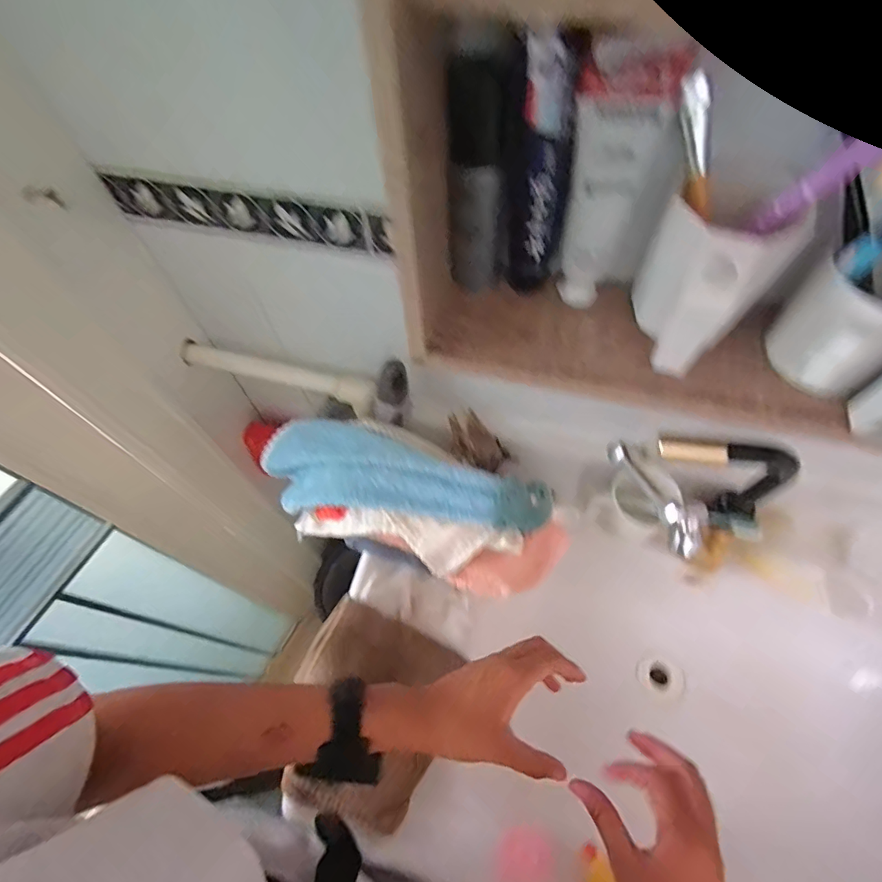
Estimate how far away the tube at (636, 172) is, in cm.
30.9
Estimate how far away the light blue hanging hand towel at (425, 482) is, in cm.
53.8
